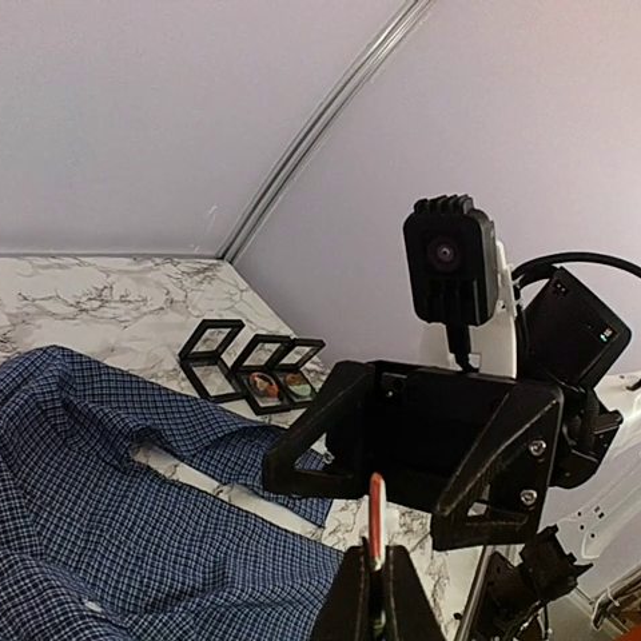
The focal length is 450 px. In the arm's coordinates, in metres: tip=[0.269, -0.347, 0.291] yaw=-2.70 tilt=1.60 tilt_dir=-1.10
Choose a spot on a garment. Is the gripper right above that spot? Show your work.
Garment: pixel (68, 541)
Where the gripper would land: below the image
Gap right in the image ~ -0.084 m
Gap up in the image ~ 0.117 m
Image right, in the arm's axes = (cos(yaw), sin(yaw)) = (cos(-2.70), sin(-2.70)) = (-0.904, -0.427)
Image up, in the arm's axes = (-sin(yaw), cos(yaw)) = (0.427, -0.904)
Move = gap right * image right + gap up * image up = -0.084 * (-0.904, -0.427) + 0.117 * (0.427, -0.904) = (0.126, -0.070) m
New position = tip + move = (0.269, -0.347) + (0.126, -0.070) = (0.395, -0.417) m
Length of the move = sqrt(0.126**2 + (-0.070)**2) = 0.144 m
Lined up (within 0.02 m)? 0.144 >= 0.02, so no
